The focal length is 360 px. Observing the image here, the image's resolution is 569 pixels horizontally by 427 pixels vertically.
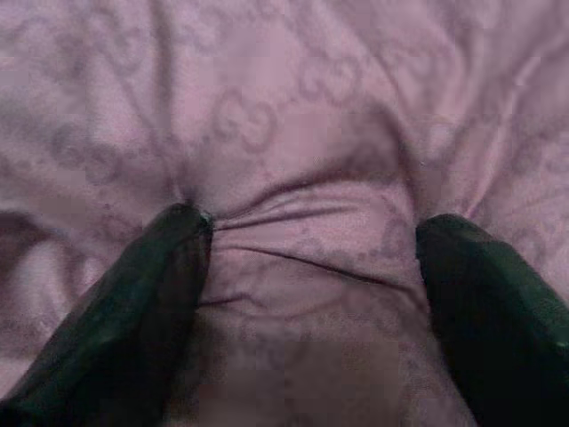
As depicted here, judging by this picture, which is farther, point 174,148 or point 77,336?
point 174,148

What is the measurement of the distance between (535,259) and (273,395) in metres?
0.074

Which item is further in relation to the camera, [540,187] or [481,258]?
[540,187]

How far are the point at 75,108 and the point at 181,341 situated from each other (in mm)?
59

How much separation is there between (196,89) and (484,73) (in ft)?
0.243

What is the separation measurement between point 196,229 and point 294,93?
39mm

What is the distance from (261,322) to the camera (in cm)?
8.3

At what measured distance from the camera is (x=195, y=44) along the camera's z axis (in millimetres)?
85

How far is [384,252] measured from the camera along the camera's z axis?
0.300 feet

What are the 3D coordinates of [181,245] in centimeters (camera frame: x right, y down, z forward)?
(-2.1, 0.7, 7.5)

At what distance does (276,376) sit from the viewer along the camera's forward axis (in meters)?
0.080

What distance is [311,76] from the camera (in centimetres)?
8.6

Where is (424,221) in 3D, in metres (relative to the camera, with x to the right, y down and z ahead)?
(0.036, 0.003, 0.093)

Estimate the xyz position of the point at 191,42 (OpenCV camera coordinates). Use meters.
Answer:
(-0.022, -0.039, 0.085)

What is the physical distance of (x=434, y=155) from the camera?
0.305ft

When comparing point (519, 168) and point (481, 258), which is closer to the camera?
point (481, 258)

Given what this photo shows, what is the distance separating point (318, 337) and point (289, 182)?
37mm

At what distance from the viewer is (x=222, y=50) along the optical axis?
0.280 ft

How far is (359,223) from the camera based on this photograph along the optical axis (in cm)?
9.2

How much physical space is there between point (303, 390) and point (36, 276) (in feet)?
0.219

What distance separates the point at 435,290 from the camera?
0.085 m
